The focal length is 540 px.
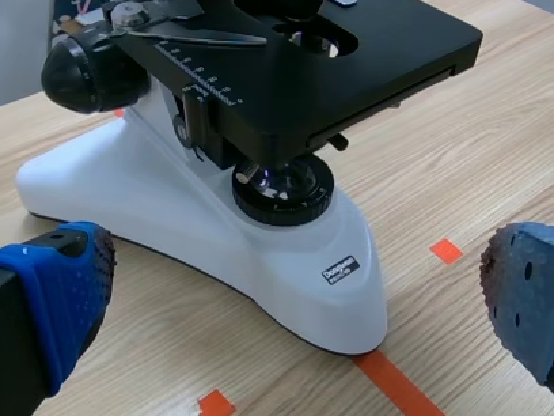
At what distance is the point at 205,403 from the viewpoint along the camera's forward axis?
0.317 m

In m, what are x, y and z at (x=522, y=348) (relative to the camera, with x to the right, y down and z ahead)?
(0.050, 0.029, 0.109)

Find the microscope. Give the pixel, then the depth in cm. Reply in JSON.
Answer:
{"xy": [224, 222], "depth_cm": 34.1}

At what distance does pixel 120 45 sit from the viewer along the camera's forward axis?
11.02 inches

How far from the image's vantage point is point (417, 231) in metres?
0.428

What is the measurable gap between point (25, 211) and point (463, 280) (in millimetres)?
347

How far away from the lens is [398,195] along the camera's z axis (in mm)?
458

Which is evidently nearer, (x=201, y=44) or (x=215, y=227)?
(x=201, y=44)

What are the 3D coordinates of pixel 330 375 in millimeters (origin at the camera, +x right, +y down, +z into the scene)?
(34, 107, 334)

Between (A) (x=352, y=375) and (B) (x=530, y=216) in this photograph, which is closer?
(A) (x=352, y=375)

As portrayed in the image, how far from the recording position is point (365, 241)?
0.340m

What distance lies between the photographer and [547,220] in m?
0.443

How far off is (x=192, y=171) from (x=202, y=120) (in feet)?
0.391

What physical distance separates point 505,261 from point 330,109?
12.4 cm

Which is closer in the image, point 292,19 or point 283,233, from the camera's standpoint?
point 292,19

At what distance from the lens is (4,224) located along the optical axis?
0.415m

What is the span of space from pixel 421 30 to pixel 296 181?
0.108 m

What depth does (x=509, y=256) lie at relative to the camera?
0.369 feet
